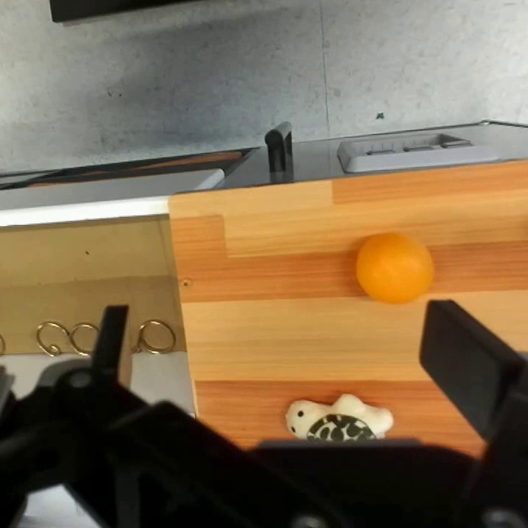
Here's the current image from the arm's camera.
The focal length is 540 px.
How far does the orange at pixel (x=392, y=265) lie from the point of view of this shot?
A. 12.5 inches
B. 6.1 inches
A
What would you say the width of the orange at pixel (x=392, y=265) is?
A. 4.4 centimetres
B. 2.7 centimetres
A
